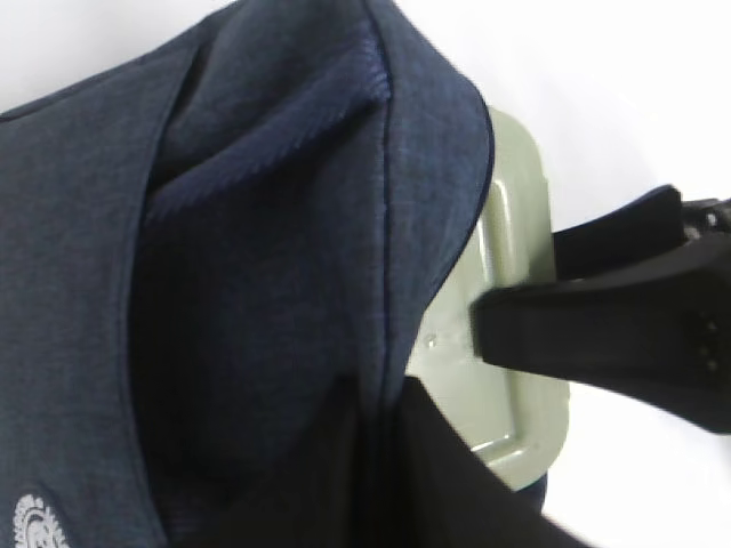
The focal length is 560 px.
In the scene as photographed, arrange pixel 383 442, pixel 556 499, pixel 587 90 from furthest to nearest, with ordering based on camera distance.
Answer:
pixel 587 90
pixel 556 499
pixel 383 442

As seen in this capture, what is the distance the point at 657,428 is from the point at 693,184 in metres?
0.23

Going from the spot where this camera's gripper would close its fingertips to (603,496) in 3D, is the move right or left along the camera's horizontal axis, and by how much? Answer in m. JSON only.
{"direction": "right", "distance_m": 0.167}

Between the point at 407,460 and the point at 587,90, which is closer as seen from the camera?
the point at 407,460

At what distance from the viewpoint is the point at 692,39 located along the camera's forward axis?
0.58m

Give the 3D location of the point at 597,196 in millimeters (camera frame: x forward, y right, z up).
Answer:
(467, 192, 48)

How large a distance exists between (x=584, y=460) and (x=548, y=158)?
23.1 cm

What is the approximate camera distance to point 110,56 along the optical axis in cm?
32.4

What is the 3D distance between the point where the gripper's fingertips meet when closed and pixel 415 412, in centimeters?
2.4

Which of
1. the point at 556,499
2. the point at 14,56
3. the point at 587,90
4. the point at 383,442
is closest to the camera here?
the point at 383,442

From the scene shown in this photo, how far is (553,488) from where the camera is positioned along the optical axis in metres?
0.39

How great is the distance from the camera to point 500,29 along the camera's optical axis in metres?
0.47

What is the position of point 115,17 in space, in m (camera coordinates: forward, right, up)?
(0.331, -0.145, 0.139)

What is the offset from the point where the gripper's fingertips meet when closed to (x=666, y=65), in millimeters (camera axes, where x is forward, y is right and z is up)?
(427, 287, 218)

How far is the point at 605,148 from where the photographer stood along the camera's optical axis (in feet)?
1.59

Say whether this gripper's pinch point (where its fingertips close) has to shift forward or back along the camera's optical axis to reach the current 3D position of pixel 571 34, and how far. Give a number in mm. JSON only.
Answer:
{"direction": "forward", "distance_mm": 382}

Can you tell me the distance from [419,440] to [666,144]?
527 millimetres

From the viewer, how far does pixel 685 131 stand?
53.9cm

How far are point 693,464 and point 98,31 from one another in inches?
20.54

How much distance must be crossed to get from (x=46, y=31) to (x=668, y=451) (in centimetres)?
51.2

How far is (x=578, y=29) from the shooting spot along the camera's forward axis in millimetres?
507

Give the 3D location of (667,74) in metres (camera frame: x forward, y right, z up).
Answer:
(0.545, 0.290, 0.174)

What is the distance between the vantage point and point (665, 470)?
435mm

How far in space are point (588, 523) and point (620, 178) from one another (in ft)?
0.90

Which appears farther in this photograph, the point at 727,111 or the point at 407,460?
the point at 727,111

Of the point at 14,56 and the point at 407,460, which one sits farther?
the point at 14,56

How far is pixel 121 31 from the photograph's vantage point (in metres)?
0.33
